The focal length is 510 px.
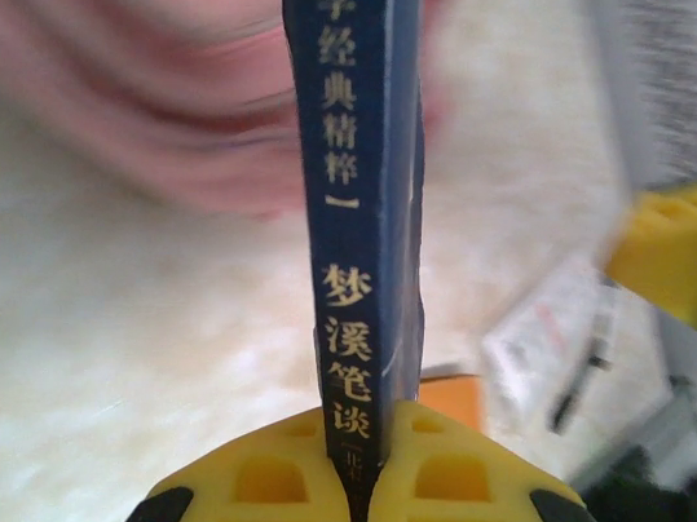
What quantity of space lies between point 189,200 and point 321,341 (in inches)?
8.40

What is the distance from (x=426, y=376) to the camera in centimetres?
37.2

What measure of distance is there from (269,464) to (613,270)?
0.148 metres

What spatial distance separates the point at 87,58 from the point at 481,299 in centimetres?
33.4

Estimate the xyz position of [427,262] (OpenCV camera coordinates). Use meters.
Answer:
(0.061, 0.001, 0.395)

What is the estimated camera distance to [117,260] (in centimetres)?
24.8

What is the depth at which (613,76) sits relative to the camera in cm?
74.4

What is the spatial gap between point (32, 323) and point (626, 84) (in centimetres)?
80.3

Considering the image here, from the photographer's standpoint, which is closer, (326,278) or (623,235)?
(326,278)

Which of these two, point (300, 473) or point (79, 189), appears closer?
point (300, 473)

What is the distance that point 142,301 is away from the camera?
9.95 inches

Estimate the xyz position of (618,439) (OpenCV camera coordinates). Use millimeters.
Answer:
(294, 195, 550)

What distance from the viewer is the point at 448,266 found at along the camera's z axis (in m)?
0.411

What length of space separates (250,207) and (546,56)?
48.5cm

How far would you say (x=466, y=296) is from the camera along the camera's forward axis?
419 millimetres

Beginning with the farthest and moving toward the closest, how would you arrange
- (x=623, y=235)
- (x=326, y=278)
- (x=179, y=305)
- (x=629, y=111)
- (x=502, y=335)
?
(x=629, y=111), (x=502, y=335), (x=179, y=305), (x=623, y=235), (x=326, y=278)

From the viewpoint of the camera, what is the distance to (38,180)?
0.231 meters

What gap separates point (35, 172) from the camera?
0.231m

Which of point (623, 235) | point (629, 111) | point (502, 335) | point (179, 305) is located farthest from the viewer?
point (629, 111)

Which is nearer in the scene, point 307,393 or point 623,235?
point 623,235

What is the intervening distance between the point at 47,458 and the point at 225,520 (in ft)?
0.658

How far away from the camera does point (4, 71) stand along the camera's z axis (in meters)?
0.213

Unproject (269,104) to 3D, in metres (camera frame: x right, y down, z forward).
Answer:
(-0.040, -0.080, 0.258)
